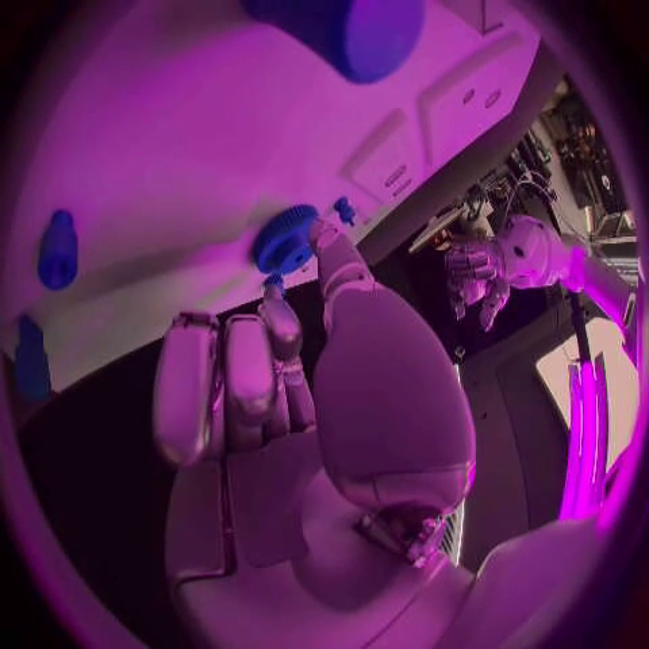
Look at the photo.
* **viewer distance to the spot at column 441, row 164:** 0.166m
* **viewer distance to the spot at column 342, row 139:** 0.083m
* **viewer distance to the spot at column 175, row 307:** 0.112m
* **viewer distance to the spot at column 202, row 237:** 0.078m
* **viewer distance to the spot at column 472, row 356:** 2.243m
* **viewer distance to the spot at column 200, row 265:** 0.098m
